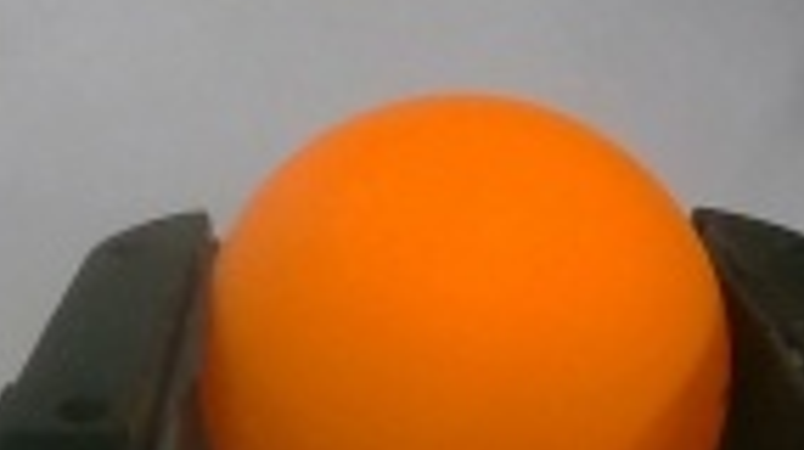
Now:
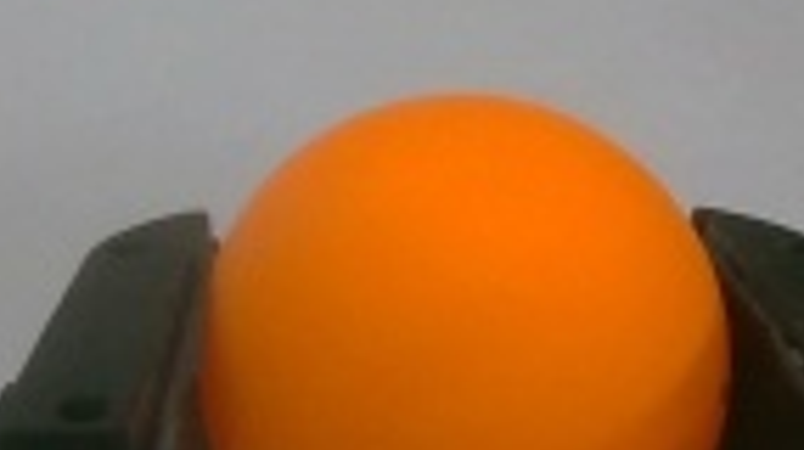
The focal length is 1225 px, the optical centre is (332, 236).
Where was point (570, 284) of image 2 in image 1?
moved
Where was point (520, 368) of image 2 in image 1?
moved
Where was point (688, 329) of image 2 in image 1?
on the gripper
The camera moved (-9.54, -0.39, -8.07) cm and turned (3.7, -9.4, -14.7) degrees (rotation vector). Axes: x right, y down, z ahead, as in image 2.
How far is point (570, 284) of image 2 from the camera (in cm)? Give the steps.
In image 1: it moved, so can't triangulate
Estimated depth ≈ 7.0 cm
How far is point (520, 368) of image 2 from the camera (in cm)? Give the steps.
In image 1: it moved, so can't triangulate
Estimated depth ≈ 6.9 cm
